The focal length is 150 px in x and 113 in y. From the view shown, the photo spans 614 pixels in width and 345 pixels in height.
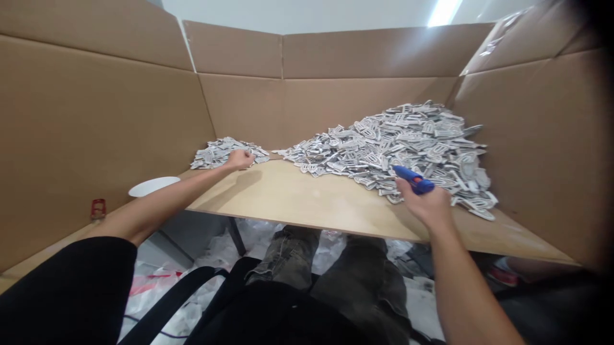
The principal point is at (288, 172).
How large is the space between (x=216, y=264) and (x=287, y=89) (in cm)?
124.1

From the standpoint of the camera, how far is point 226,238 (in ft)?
3.114

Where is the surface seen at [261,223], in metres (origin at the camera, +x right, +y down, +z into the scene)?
(-0.185, 0.473, 1.058)

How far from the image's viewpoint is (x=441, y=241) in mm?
273

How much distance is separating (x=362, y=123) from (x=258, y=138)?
1.703 ft

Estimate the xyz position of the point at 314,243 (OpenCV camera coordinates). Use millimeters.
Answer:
(85, 298, 484)

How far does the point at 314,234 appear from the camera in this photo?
49.1cm

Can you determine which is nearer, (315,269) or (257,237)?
(315,269)

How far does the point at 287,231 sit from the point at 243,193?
21.5 centimetres

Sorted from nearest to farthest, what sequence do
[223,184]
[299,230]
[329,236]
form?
1. [299,230]
2. [223,184]
3. [329,236]

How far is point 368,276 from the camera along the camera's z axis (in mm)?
421

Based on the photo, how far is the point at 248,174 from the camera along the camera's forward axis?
60.2 centimetres

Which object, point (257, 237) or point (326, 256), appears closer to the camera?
point (326, 256)

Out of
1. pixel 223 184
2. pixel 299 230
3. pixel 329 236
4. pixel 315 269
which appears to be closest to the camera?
pixel 299 230

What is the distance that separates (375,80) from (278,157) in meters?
0.631

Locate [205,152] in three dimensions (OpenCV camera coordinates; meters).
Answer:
(-0.348, -0.115, 0.640)

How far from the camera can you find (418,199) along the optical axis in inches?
12.19

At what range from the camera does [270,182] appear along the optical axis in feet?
1.789

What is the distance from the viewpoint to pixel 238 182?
1.798 ft

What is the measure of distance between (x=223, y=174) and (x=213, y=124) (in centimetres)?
50.9

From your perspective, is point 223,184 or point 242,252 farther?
point 242,252

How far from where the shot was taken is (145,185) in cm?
43.5

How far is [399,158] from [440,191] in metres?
0.253
